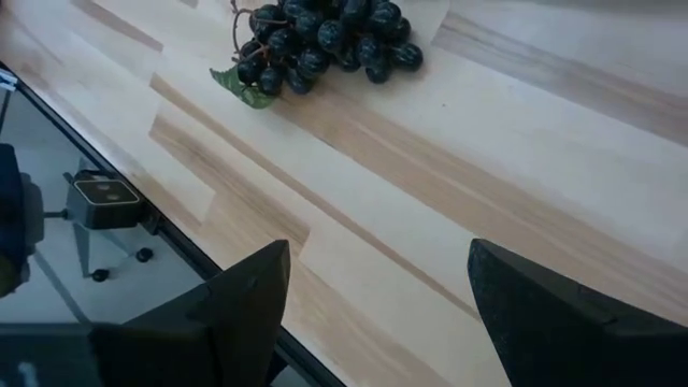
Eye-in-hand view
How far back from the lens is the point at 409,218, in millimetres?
About 231 mm

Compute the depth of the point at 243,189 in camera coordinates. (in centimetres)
About 29.8 cm

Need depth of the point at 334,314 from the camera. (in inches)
About 10.2 in

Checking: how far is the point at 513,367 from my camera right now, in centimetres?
About 8.2 cm

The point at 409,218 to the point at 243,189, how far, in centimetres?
About 14.6 cm

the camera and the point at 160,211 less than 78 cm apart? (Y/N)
Y

